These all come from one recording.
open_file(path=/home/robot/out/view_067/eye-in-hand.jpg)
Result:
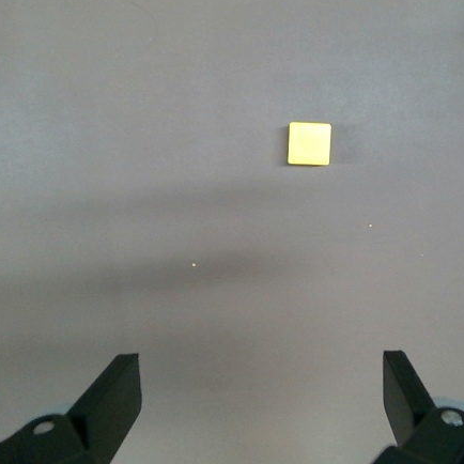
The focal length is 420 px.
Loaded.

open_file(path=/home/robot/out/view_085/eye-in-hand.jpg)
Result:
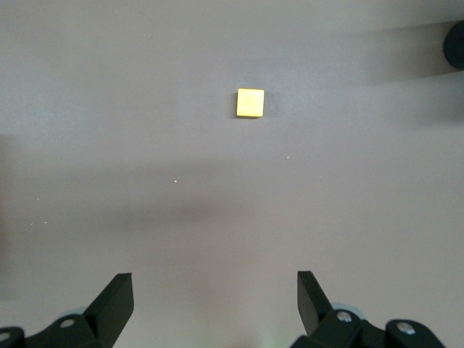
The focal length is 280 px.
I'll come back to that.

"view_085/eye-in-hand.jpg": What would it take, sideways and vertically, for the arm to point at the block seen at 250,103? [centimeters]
Right 4.6cm / up 15.3cm
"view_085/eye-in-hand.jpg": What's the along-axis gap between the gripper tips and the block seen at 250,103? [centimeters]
About 39.4cm
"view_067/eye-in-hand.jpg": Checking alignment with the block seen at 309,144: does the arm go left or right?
Right
